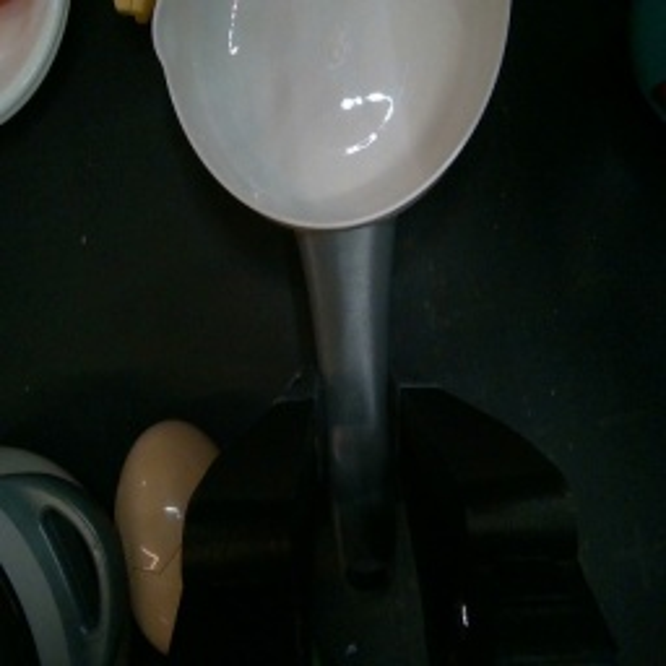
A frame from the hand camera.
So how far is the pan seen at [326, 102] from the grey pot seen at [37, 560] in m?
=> about 0.138 metres
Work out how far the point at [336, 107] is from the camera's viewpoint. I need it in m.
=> about 0.146 metres
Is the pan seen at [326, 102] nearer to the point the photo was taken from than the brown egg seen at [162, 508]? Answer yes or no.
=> no
